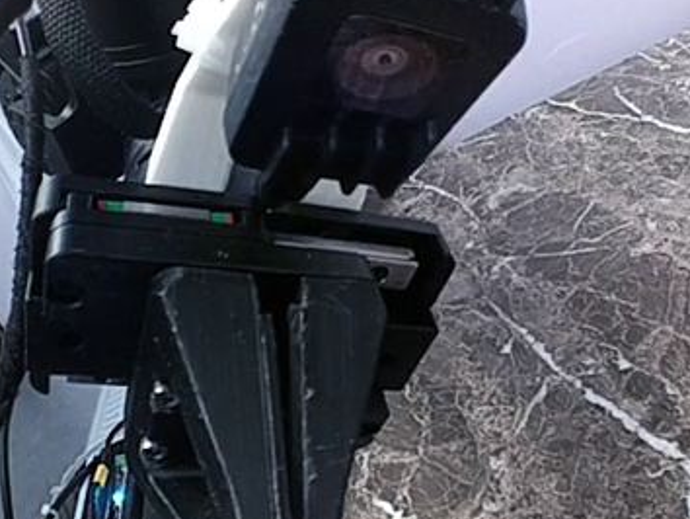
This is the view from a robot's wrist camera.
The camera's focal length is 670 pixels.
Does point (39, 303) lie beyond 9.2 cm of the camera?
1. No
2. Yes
2

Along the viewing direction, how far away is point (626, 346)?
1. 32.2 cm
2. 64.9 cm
1

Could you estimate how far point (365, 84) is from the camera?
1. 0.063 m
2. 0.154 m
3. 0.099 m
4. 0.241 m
3

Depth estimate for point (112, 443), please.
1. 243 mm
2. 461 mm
2

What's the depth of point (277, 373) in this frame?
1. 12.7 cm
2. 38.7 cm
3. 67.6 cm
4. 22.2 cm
1

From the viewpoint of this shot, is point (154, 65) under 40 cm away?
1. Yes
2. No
1

